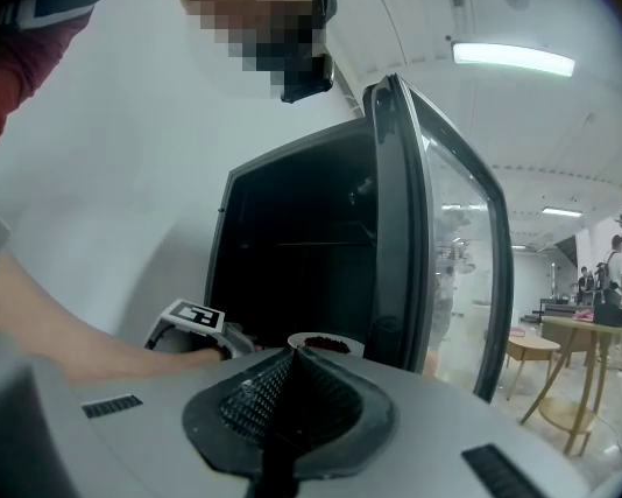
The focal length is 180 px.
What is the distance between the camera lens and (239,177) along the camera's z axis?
42.0 cm

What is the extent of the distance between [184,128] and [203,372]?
760 mm

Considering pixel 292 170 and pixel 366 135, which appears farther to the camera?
pixel 292 170

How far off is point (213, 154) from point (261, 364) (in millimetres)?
759

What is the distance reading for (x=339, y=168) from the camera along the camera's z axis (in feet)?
1.07

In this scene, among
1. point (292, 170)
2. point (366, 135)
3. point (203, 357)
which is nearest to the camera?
point (203, 357)

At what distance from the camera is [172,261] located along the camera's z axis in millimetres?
460

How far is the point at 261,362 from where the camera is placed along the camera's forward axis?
0.272 feet

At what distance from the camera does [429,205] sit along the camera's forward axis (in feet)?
0.47

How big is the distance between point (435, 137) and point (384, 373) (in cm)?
32.5

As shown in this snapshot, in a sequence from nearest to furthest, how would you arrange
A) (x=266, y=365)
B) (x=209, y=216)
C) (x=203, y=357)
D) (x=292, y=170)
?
(x=266, y=365) < (x=203, y=357) < (x=292, y=170) < (x=209, y=216)

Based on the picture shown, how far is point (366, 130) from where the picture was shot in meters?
0.26

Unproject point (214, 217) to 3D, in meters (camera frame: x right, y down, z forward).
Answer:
(-0.357, -0.121, 0.596)

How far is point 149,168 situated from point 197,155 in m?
0.19

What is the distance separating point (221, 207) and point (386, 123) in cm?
41.6

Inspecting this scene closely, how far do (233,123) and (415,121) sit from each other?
815 millimetres

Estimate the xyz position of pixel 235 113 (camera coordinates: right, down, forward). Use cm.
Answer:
(-34.0, -64.6, 67.3)

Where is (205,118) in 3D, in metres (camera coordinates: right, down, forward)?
(-0.409, -0.532, 0.542)

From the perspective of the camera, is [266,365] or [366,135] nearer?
[266,365]

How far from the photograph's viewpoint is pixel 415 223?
14.9 centimetres

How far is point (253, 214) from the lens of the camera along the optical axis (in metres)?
0.46

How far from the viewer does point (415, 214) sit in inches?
5.89

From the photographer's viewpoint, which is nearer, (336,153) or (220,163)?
(336,153)
